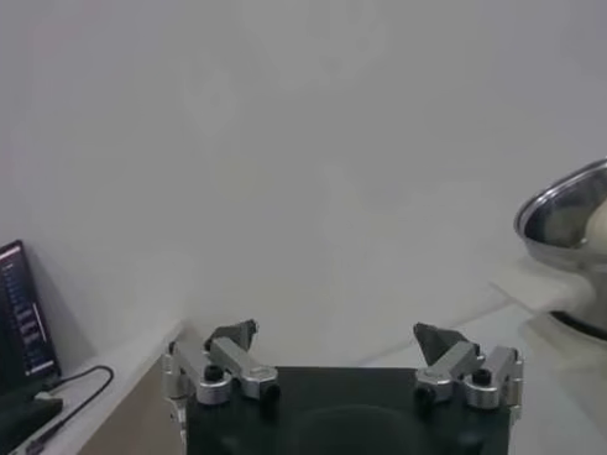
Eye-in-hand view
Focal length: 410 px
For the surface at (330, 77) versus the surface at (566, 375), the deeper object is the surface at (330, 77).
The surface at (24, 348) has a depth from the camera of 72.4 cm.
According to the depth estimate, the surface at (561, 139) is 61.8 cm from the camera.
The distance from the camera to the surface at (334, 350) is 72.4 cm.
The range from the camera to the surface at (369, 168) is 66.0 cm.
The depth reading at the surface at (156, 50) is 65.8 cm.
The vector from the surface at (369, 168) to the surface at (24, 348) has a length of 67.1 cm.
